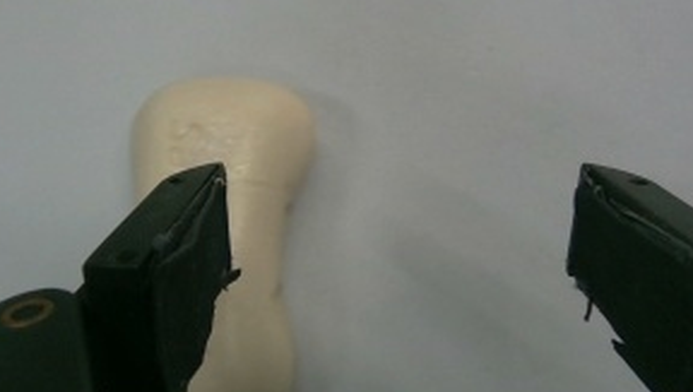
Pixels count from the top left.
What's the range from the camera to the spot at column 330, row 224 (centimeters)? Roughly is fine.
16 cm
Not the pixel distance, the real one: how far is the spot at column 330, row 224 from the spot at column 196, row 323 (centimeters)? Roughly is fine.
8 cm
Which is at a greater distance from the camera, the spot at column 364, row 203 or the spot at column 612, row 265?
the spot at column 364, row 203
